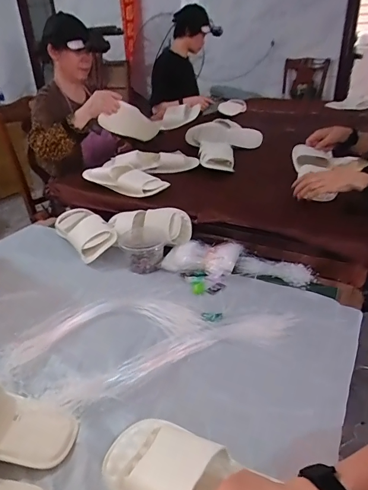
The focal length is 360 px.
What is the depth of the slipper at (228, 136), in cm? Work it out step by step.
Edges: (186, 131), (262, 135)
Physical size across the view ≈ 32.0 cm
Apparent size = √((262 − 186)² + (135 − 131)²) = 76 px
Depth = focal length × physical size ÷ apparent size = 360 × 32.0 ÷ 76 = 151.6 cm
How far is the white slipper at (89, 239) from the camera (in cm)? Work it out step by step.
Edges: (67, 210), (104, 252)
Physical size across the view ≈ 15.8 cm
Apparent size = √((104 − 67)² + (252 − 210)²) = 56 px
Depth = focal length × physical size ÷ apparent size = 360 × 15.8 ÷ 56 = 101.6 cm
